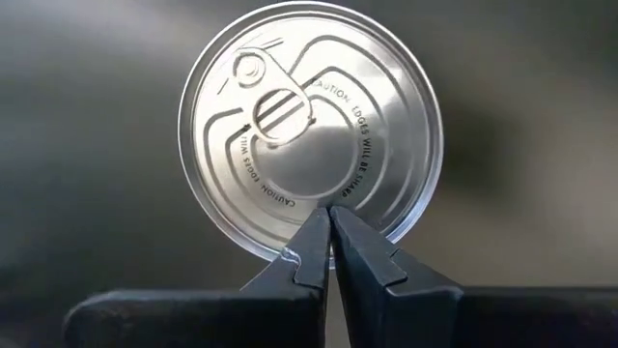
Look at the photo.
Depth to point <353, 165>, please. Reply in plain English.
Point <353, 165> has a depth from the camera of 11.0 cm.

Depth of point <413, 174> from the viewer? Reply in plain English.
As far as I can tell, point <413, 174> is 10.7 cm from the camera.

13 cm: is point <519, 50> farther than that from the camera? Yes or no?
no

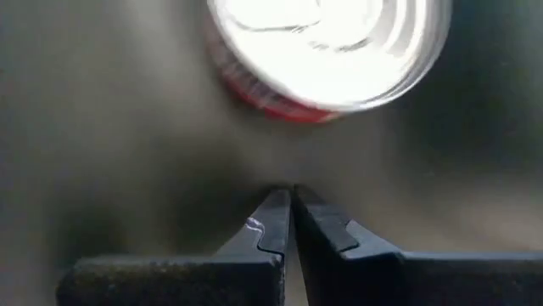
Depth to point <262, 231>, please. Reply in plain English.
Point <262, 231> has a depth from the camera of 6.7 cm.

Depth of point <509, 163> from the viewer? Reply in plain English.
As far as I can tell, point <509, 163> is 14.8 cm from the camera.

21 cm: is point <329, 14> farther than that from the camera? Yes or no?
no

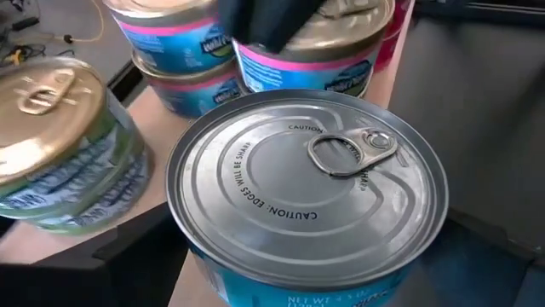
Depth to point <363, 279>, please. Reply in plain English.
Point <363, 279> has a depth from the camera of 6.4 cm.

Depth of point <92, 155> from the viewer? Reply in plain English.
As far as I can tell, point <92, 155> is 13.8 cm from the camera.

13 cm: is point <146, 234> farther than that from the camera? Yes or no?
no

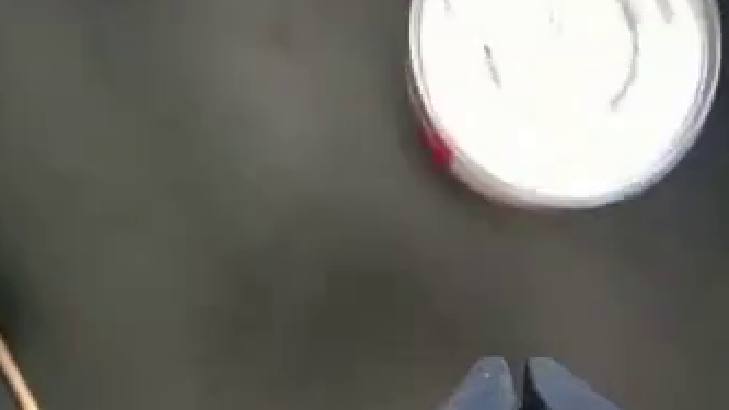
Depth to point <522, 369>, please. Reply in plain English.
Point <522, 369> has a depth from the camera of 20.7 cm.

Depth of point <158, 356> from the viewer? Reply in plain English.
As far as I can tell, point <158, 356> is 21.8 cm from the camera.

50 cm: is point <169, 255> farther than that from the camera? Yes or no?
no

